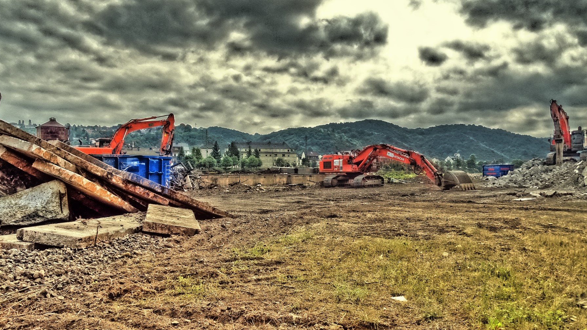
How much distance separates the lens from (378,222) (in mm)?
8510

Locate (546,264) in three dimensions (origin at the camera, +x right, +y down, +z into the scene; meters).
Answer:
(3.71, 1.46, 4.52)

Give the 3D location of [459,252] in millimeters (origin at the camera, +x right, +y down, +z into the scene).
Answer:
(2803, 1483, 5213)

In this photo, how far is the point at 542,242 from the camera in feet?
19.1

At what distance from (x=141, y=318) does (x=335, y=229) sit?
5187mm

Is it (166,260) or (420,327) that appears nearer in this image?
(420,327)

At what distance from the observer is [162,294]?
3.49m

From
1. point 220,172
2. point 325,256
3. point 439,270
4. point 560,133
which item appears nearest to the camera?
point 439,270

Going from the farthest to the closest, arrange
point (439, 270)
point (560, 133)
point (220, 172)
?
point (220, 172) > point (560, 133) > point (439, 270)

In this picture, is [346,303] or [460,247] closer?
[346,303]

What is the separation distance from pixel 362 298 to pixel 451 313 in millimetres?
871

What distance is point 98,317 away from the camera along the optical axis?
9.69 feet

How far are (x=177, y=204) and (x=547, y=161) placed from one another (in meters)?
28.9

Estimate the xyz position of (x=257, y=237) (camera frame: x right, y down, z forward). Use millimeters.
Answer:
(-754, 1540, 6602)

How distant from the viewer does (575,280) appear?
3838 mm

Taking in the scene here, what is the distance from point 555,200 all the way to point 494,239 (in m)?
10.1

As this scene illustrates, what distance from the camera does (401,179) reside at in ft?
112

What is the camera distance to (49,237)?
14.6ft

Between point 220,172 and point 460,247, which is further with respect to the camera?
point 220,172

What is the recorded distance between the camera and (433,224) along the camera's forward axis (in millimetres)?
8043

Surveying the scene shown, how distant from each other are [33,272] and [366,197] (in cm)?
1473

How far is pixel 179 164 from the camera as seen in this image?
22.2 metres

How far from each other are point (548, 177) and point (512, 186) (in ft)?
6.61
